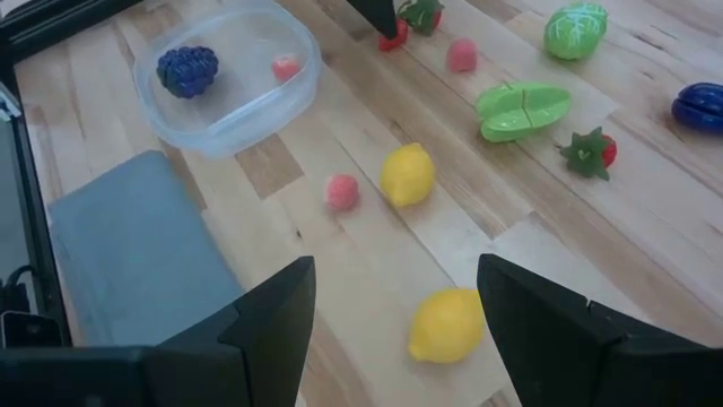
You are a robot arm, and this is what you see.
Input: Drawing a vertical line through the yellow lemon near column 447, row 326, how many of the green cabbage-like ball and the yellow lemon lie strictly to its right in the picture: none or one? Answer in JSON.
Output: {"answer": "one"}
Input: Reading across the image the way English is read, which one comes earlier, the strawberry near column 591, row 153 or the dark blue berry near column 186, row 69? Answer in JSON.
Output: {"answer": "the dark blue berry"}
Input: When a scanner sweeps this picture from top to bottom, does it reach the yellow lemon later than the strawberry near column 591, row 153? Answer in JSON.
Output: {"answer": "yes"}
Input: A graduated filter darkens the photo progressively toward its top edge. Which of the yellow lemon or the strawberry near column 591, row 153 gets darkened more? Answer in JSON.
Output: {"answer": "the strawberry"}
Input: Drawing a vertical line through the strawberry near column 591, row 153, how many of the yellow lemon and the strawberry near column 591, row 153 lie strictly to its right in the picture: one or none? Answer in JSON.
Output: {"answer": "none"}
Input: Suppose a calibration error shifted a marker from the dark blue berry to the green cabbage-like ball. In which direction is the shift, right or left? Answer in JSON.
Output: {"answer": "right"}
